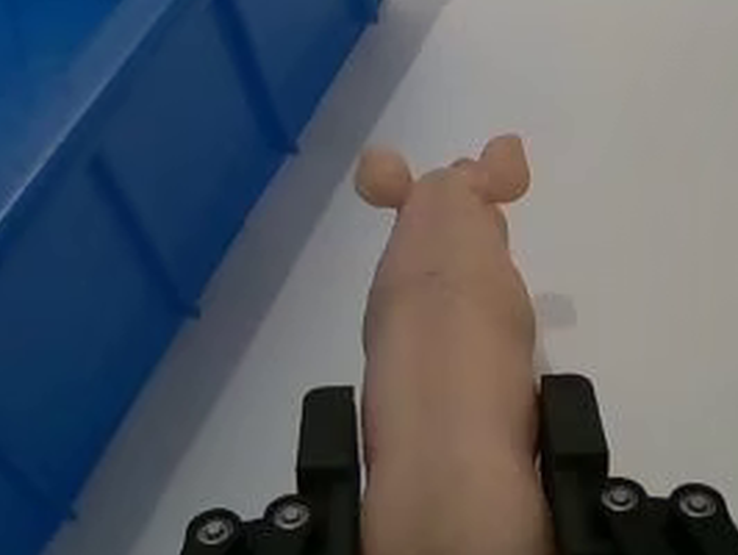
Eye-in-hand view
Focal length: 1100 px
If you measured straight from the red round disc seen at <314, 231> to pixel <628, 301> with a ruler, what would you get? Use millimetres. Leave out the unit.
not found
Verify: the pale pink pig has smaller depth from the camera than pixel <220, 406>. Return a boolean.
true
